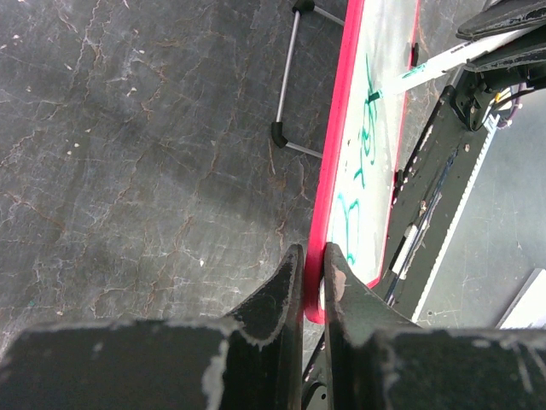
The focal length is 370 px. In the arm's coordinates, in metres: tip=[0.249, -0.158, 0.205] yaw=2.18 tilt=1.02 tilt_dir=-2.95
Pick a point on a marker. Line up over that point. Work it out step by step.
Marker: at (457, 55)
Where the gripper would land: (186, 231)
Gap right in the image ≈ 0.072 m
Gap up in the image ≈ 0.091 m
Image right, in the arm's axes = (cos(yaw), sin(yaw)) = (cos(2.18), sin(2.18)) = (-0.572, 0.820)
Image up, in the arm's axes = (-sin(yaw), cos(yaw)) = (-0.820, -0.572)
Move = gap right × image right + gap up × image up = 0.072 × (-0.572, 0.820) + 0.091 × (-0.820, -0.572) = (-0.116, 0.007) m
New position = tip + move = (0.249, -0.158) + (-0.116, 0.007) = (0.133, -0.151) m
Distance to move = √((-0.116)² + 0.007²) = 0.116 m
Already lined up (within 0.02 m)? 0.116 ≥ 0.02, so no
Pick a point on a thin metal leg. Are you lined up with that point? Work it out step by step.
Thin metal leg: at (291, 46)
Where the gripper would land: (186, 231)
Gap right in the image ≈ 0.102 m
Gap up in the image ≈ 0.183 m
Image right, in the arm's axes = (cos(yaw), sin(yaw)) = (cos(2.18), sin(2.18)) = (-0.572, 0.820)
Image up, in the arm's axes = (-sin(yaw), cos(yaw)) = (-0.820, -0.572)
Move = gap right × image right + gap up × image up = 0.102 × (-0.572, 0.820) + 0.183 × (-0.820, -0.572) = (-0.208, -0.021) m
New position = tip + move = (0.249, -0.158) + (-0.208, -0.021) = (0.041, -0.179) m
Distance to move = √((-0.208)² + (-0.021)²) = 0.209 m
Lined up (within 0.02 m)? 0.209 ≥ 0.02, so no
